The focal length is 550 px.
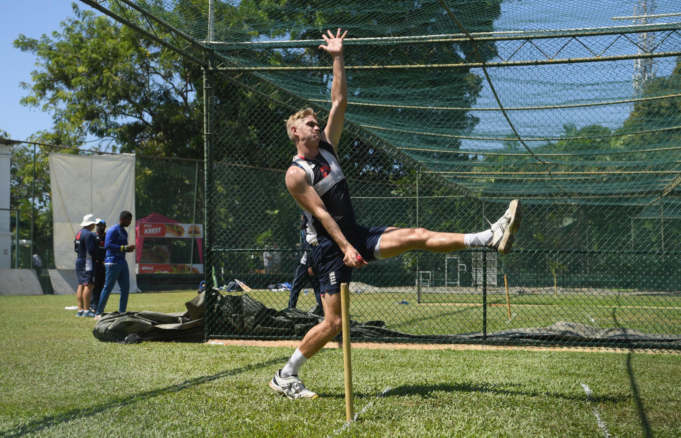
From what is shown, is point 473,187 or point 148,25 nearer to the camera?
point 148,25

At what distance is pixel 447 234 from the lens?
3736 mm

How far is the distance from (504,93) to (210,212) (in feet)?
14.0

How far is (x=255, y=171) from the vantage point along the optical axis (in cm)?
1548

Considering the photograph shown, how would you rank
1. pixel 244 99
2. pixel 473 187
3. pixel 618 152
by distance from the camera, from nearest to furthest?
pixel 618 152 < pixel 473 187 < pixel 244 99

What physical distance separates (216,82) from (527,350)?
15.0m

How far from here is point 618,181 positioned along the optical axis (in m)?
13.5

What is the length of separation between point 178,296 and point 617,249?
1423cm

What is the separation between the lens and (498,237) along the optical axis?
3.71 meters

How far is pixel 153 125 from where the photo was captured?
75.0 feet

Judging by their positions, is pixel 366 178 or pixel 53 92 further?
pixel 53 92

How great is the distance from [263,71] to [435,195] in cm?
1112

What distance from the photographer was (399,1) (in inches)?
231

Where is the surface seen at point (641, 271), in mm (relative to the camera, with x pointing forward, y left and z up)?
(16469, -9019, -1566)

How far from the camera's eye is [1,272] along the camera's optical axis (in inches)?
584

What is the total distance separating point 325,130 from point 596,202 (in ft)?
49.4

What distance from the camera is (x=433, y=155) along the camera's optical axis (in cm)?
1165

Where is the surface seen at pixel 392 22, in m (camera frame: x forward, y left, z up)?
(6.34, -0.60, 2.26)

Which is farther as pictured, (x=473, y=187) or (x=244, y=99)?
(x=244, y=99)

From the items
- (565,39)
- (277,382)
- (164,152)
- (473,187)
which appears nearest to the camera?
(277,382)

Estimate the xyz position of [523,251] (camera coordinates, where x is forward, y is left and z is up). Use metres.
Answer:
(6.70, -2.23, -0.39)

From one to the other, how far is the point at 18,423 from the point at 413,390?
2.60 metres

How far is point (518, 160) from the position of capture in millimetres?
11336
